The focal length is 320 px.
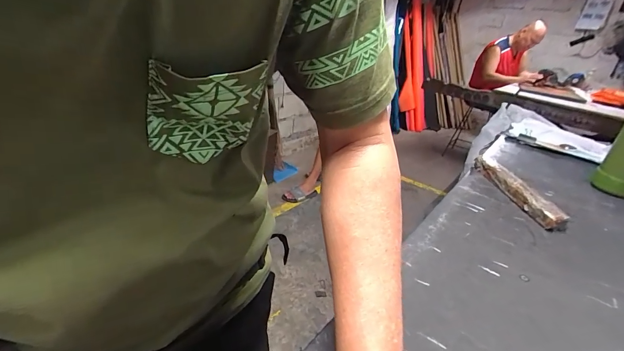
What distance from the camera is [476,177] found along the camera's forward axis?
774 mm

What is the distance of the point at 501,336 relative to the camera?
37.0 centimetres

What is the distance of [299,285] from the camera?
1605mm

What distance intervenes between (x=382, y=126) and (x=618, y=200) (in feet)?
2.509

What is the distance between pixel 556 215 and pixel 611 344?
0.271m

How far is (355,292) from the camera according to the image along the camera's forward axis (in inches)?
10.30

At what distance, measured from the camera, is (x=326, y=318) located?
1394 millimetres

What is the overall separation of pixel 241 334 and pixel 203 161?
0.317 metres

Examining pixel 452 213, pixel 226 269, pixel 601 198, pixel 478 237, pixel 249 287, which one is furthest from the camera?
pixel 601 198

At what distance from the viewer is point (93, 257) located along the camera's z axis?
0.756 feet

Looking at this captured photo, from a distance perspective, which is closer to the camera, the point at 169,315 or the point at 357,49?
the point at 357,49

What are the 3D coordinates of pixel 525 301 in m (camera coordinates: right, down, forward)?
(0.283, 0.167, 0.423)

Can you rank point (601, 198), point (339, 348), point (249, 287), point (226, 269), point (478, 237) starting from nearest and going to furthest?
point (339, 348) < point (226, 269) < point (249, 287) < point (478, 237) < point (601, 198)

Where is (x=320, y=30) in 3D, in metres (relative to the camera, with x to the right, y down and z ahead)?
(0.007, -0.112, 0.248)

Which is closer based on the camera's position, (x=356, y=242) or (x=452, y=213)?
(x=356, y=242)

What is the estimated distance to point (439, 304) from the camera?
0.397 meters

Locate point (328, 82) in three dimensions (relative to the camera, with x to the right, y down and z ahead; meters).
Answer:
(0.014, -0.078, 0.271)

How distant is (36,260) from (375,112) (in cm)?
28.1

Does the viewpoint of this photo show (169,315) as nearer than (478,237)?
Yes

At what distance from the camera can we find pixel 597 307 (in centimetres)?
43.2

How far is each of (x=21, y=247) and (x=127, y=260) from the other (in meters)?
0.062

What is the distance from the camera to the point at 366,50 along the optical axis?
26.8 centimetres

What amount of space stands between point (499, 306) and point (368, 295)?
255 mm
